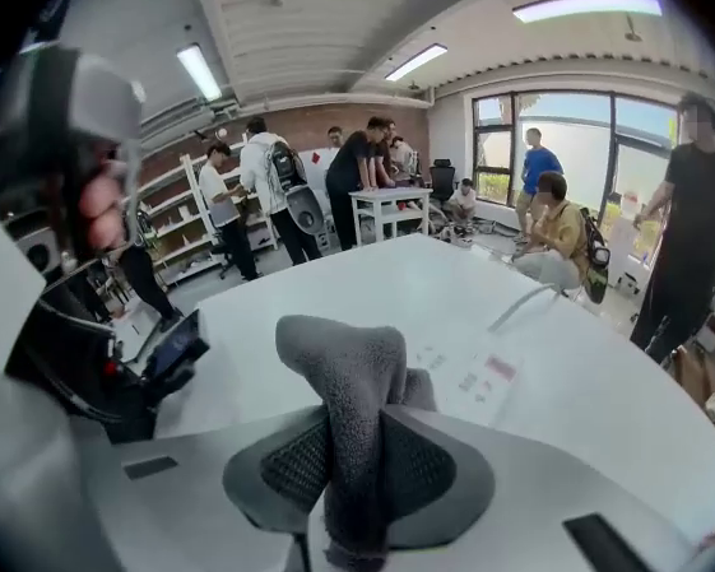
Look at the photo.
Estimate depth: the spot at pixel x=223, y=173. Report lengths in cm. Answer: 270.0 cm
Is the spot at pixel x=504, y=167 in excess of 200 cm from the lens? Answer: Yes
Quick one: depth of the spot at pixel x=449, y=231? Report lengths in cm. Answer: 281.8 cm
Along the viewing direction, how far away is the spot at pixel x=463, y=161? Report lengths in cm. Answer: 333.2 cm
